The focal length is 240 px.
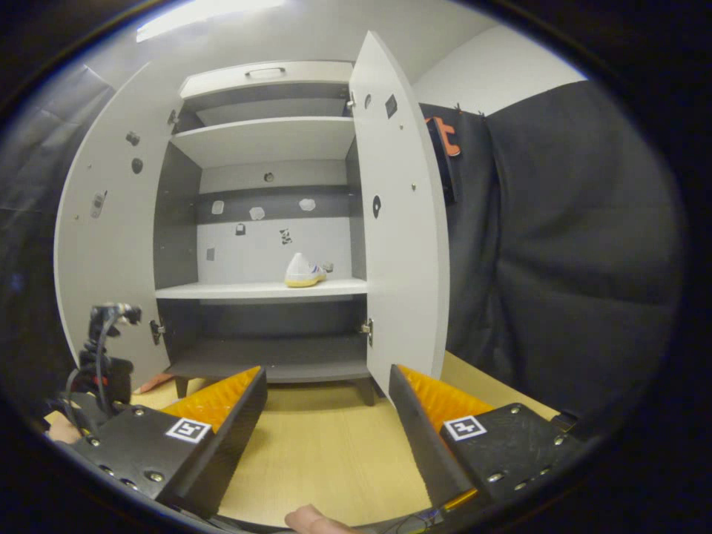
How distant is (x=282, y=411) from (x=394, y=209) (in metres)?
0.51

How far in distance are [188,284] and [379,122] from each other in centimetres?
65.8

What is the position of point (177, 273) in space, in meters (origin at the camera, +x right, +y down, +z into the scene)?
(-0.476, 0.017, 0.509)

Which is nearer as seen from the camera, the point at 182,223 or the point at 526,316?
the point at 182,223

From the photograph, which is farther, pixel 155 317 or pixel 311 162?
pixel 311 162

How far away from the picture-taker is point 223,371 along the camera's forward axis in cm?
39.9

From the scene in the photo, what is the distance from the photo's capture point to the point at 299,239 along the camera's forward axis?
73.6 cm

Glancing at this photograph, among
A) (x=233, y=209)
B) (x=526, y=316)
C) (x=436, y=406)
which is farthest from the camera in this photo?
(x=526, y=316)

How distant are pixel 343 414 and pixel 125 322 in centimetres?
48.7

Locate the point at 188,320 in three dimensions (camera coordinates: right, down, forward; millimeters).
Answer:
(-464, 171, 531)

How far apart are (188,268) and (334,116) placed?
0.73 m

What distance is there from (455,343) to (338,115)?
1.21 m

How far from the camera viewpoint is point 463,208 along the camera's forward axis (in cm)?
98.1

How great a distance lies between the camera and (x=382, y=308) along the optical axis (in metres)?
0.38

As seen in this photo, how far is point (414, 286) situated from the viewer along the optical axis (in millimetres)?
272

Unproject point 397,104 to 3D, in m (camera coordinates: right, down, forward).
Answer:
(0.065, -0.252, 0.252)

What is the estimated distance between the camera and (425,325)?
245 mm

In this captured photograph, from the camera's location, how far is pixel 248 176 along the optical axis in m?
0.67

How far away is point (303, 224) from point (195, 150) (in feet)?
1.44

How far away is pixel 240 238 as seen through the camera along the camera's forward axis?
68.6 centimetres

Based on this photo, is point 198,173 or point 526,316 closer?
point 198,173

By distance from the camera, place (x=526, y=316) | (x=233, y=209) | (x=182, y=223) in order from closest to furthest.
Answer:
(x=182, y=223)
(x=233, y=209)
(x=526, y=316)

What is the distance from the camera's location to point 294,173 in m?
0.72
